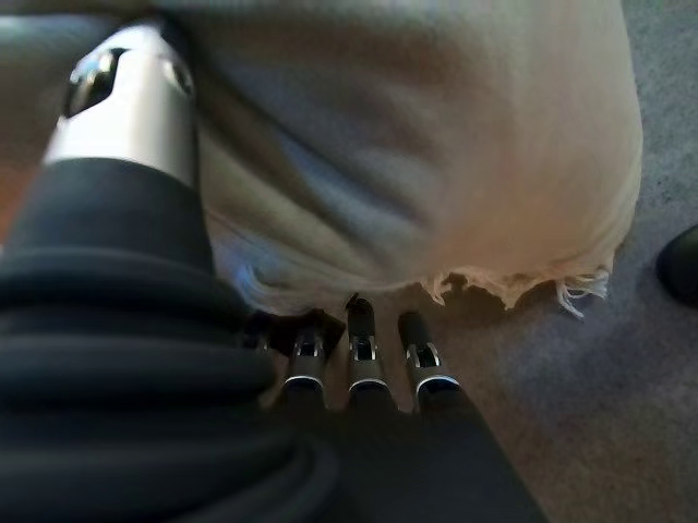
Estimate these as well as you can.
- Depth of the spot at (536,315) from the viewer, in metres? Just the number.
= 0.315
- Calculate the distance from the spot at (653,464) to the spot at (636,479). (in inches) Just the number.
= 0.8
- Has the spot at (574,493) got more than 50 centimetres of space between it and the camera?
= no
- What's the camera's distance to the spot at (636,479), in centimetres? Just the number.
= 26.5
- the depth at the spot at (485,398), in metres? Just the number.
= 0.329
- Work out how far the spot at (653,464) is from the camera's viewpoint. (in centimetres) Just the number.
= 26.0
